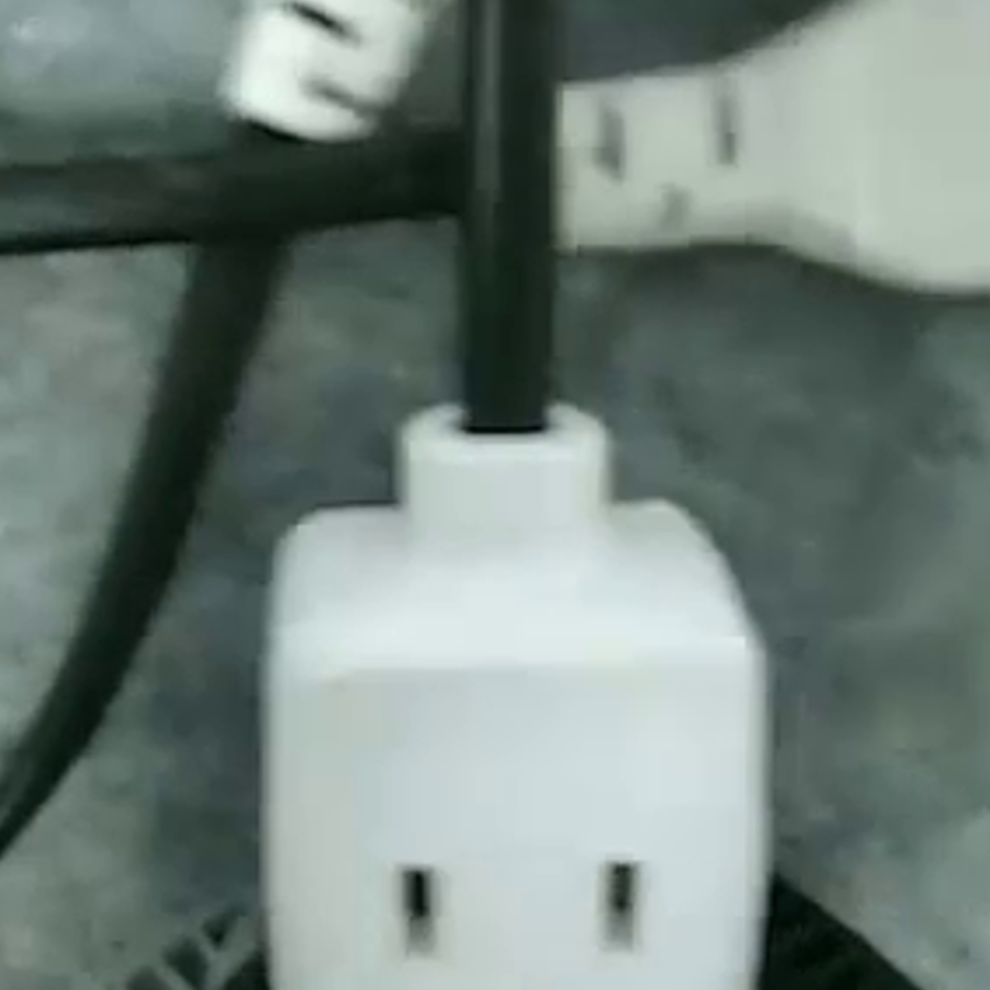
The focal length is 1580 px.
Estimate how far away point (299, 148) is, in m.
0.097
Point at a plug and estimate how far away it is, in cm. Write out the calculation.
Location: (515, 687)
Edge pixels: (267, 837), (767, 837)
Size in pixels = 767 - 267 = 500 px
Physical size ~ 3.0 cm
Depth = focal length * physical size / size in pixels = 1580 * 3.0 / 500 = 9.5 cm
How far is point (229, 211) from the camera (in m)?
0.097
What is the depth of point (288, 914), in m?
0.095
